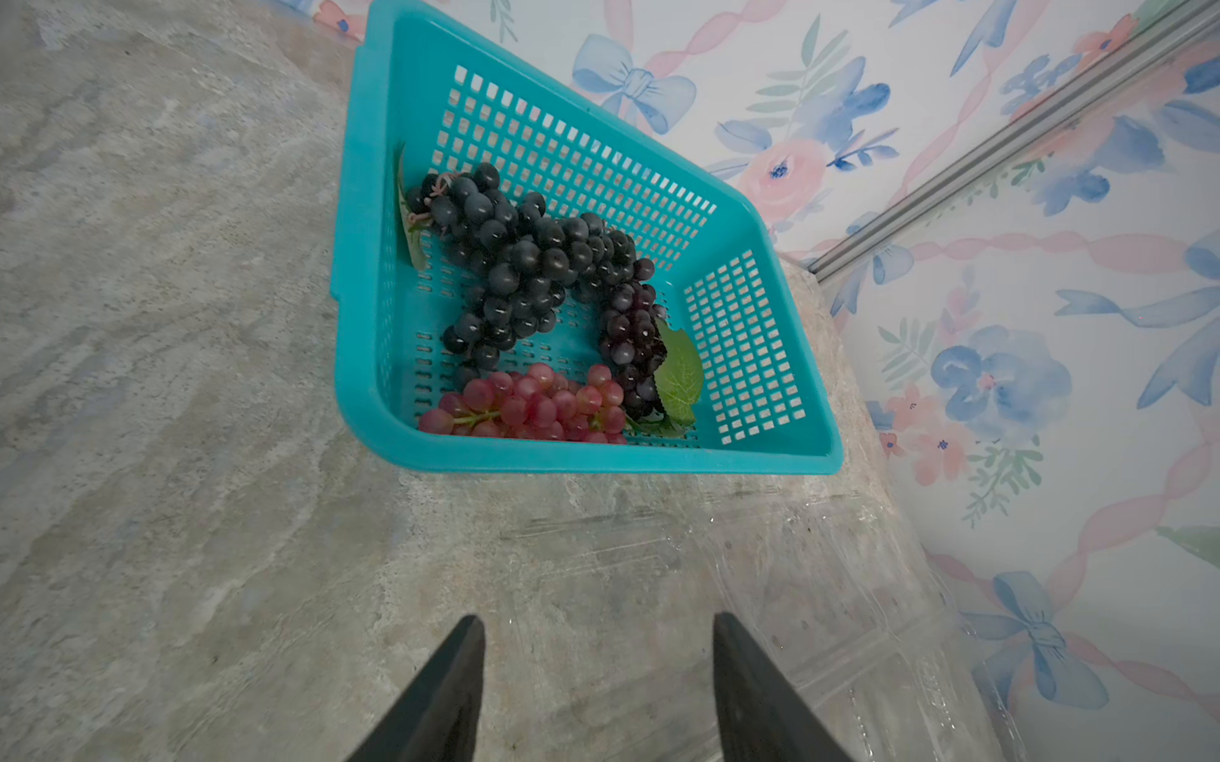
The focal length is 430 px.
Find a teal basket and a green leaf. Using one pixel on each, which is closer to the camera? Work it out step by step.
Teal basket: pixel (451, 101), depth ≈ 28.2 cm
Green leaf: pixel (680, 374), depth ≈ 31.9 cm
Depths: 28.2 < 31.9
Closer: teal basket
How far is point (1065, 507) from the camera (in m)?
0.524
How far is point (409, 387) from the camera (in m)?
0.262
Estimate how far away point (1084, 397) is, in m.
0.522
